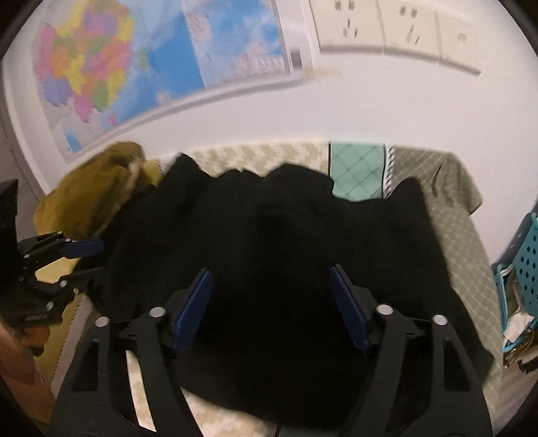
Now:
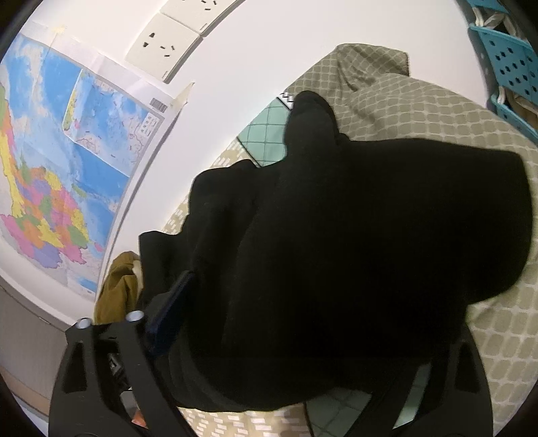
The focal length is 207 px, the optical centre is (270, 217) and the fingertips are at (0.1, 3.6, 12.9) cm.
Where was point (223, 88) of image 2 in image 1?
[356, 101]
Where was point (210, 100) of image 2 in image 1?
[338, 98]
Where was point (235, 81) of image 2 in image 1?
[369, 106]
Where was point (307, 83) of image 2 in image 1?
[411, 158]
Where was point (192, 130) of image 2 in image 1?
[301, 104]
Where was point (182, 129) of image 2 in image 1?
[294, 95]
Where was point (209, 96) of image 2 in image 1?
[340, 95]
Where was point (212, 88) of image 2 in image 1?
[348, 92]
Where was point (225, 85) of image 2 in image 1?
[360, 100]
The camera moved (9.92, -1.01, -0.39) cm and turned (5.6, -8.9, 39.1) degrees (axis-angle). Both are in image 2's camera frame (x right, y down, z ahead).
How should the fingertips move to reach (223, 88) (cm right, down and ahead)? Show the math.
In image 1: (356, 101)
Lens distortion: too large to triangulate
Depth ≈ 24.6 cm
Right of the camera ≈ -6.6 cm
Down from the camera ≈ -18.2 cm
From the fingertips = (right, down, depth) − fingertips = (-6.6, -18.2, 24.6) − (0.1, 3.6, 12.9) = (-6.7, -21.8, 11.7) cm
If I closed now, would that point be between the fingertips? no
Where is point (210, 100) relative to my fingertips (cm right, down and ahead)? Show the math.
In image 1: (338, 98)
Lens distortion: too large to triangulate
Depth ≈ 25.6 cm
Right of the camera ≈ -8.7 cm
Down from the camera ≈ -16.9 cm
From the fingertips = (right, down, depth) − fingertips = (-8.7, -16.9, 25.6) − (0.1, 3.6, 12.9) = (-8.8, -20.5, 12.7) cm
If I closed now, would that point be between the fingertips? no
